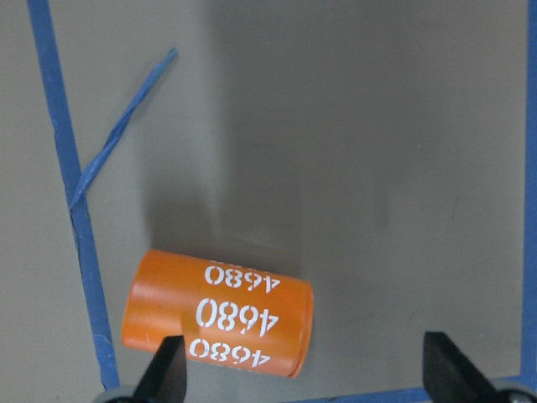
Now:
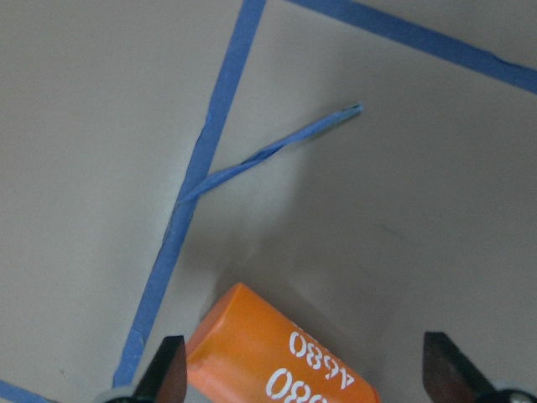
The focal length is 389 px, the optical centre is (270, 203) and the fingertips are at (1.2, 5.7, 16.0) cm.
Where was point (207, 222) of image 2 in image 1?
[104, 212]
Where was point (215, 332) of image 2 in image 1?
[133, 297]
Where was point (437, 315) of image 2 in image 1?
[336, 197]
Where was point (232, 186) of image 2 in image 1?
[107, 171]
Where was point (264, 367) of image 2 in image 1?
[188, 305]
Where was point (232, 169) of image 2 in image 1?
[98, 157]
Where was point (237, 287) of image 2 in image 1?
[146, 253]
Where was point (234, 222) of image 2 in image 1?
[126, 200]
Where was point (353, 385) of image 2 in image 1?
[279, 285]
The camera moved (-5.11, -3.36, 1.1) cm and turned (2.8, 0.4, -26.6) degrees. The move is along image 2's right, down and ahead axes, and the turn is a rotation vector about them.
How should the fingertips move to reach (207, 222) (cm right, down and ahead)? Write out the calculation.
In image 1: (104, 212)
Lens distortion: small
With the camera's turn undone = (104, 212) rotated by (-2.8, -0.4, 26.6) degrees = (111, 154)
Parallax in x = 111 - 207 = -96 px
Pixels from centre = 111 - 270 = -159 px
Depth = (focal length * move right - pixels from centre * move ahead) / parallax = (389 * (-5.11) - (-159) * 1.1) / (-96) = (-1987.79 - (-174.9)) / (-96) = -1812.89 / (-96) = 18.9 cm
Right of the camera = (x - centre x) * depth / focal length = (207 - 270) * 18.9 / 389 = -3.1 cm
Down from the camera = (y - centre y) * depth / focal length = (222 - 203) * 18.9 / 389 = 0.9 cm
Offset = (right, down, depth) - fingertips = (-3.1, 0.9, 18.9) - (1.2, 5.7, 16.0) = (-4.3, -4.8, 2.9) cm
Between the fingers? no
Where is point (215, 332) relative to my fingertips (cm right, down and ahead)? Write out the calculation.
In image 1: (133, 297)
Lens distortion: small
With the camera's turn undone = (133, 297) rotated by (-2.8, -0.4, 26.6) degrees = (97, 244)
Parallax in x = 97 - 215 = -118 px
Pixels from centre = 97 - 270 = -173 px
Depth = (focal length * move right - pixels from centre * move ahead) / parallax = (389 * (-5.11) - (-173) * 1.1) / (-118) = (-1987.79 - (-190.3)) / (-118) = -1797.49 / (-118) = 15.2 cm
Right of the camera = (x - centre x) * depth / focal length = (215 - 270) * 15.2 / 389 = -2.1 cm
Down from the camera = (y - centre y) * depth / focal length = (332 - 203) * 15.2 / 389 = 5.0 cm
Offset = (right, down, depth) - fingertips = (-2.1, 5.0, 15.2) - (1.2, 5.7, 16.0) = (-3.3, -0.7, -0.8) cm
Between the fingers? maybe
